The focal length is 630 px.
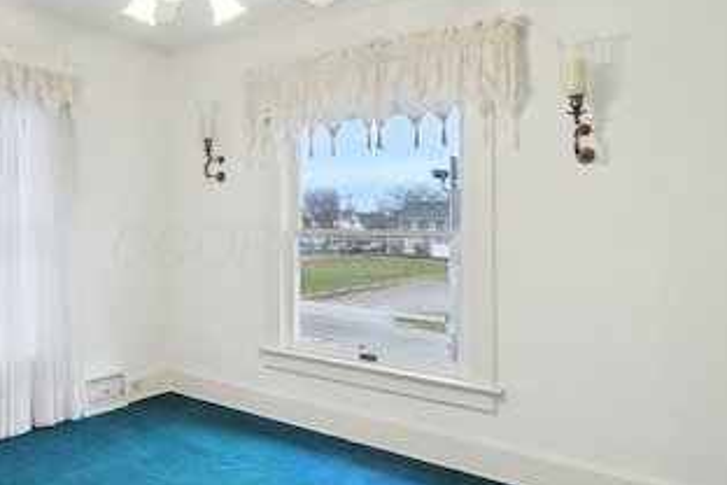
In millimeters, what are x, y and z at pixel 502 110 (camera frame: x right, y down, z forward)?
(605, -604, 3026)

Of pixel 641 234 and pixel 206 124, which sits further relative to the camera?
pixel 206 124

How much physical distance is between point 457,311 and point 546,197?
694 millimetres

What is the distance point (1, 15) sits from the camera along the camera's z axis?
3.13 m

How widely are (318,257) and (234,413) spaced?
3.64 feet

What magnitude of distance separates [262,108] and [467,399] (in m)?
1.99

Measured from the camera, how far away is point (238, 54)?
388cm

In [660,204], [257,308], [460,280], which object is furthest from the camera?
[257,308]

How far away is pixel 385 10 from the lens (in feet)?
11.0

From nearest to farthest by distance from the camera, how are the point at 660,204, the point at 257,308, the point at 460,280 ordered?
1. the point at 660,204
2. the point at 460,280
3. the point at 257,308

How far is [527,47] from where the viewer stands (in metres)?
3.00

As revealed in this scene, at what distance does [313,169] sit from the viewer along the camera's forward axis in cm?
369

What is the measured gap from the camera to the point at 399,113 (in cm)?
335

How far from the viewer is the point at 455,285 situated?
3.25 meters

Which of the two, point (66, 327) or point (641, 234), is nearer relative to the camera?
point (641, 234)

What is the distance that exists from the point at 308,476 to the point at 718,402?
1682mm

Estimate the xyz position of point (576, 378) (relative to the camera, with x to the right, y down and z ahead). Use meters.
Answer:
(0.89, 0.59, 2.91)

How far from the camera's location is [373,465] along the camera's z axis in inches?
123

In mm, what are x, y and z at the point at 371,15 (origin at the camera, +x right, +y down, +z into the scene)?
(17, -1217, 3410)

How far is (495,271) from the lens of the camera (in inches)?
122

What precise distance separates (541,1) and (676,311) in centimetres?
143

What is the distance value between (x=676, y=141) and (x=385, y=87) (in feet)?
4.32

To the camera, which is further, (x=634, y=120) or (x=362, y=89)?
(x=362, y=89)
